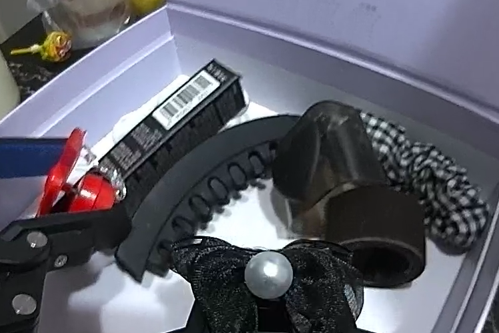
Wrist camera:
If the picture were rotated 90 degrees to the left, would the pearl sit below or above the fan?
above
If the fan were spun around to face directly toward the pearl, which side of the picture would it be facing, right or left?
right
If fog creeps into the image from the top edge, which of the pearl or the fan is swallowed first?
the fan
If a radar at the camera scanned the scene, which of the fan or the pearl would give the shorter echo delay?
the pearl
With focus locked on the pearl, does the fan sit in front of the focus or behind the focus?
behind the focus
